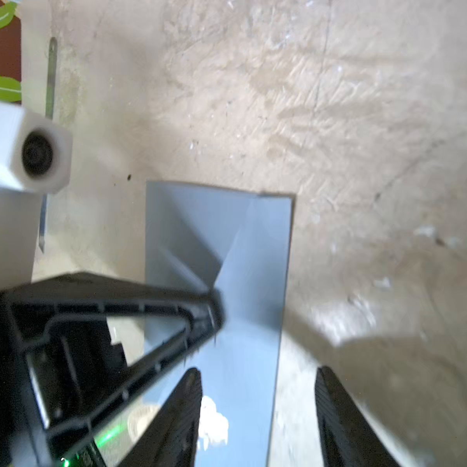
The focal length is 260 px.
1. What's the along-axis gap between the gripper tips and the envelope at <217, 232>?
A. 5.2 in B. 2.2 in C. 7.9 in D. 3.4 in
B
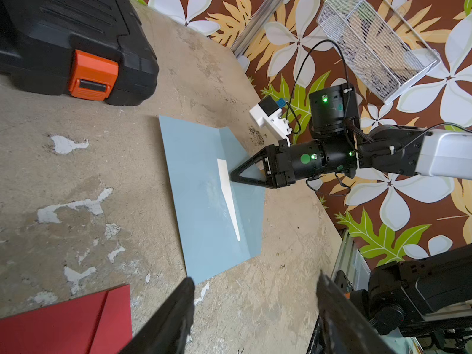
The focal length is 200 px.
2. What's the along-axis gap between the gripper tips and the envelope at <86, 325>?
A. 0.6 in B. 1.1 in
B
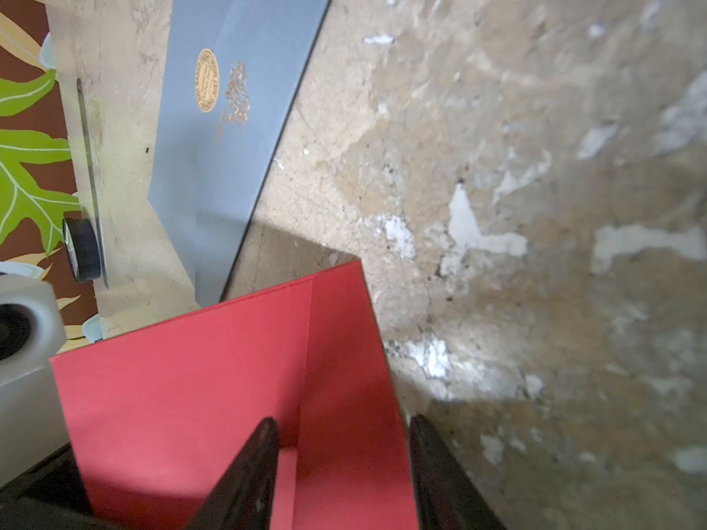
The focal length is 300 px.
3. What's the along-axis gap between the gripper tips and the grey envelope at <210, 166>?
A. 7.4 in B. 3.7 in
B
